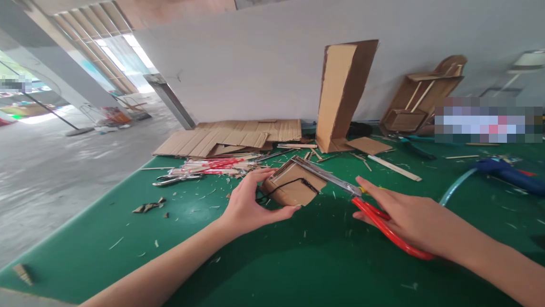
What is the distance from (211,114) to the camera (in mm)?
658

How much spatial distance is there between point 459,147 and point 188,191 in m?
0.706

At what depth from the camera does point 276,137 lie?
46.3 centimetres

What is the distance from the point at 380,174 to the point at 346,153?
4.43 inches

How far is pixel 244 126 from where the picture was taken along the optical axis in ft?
1.845

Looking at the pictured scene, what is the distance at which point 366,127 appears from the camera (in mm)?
483

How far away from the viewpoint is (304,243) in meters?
0.229

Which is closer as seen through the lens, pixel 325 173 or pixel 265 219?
pixel 265 219

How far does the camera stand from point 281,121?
571mm

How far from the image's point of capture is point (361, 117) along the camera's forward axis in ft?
1.813

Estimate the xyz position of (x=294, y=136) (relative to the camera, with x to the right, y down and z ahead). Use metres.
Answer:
(0.067, -0.068, 0.453)

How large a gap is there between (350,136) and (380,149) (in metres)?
0.118

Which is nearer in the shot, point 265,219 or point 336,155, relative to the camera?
point 265,219

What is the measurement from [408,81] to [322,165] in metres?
0.367

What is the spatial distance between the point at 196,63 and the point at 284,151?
2.106ft

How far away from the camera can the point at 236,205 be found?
0.695 feet

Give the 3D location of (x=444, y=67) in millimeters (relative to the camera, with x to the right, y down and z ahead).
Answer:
(379, -249, 321)

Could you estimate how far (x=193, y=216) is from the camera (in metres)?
0.304

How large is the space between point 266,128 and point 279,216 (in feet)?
1.292

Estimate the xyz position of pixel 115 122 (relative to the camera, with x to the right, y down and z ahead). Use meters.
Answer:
(-3.172, -0.821, 3.135)
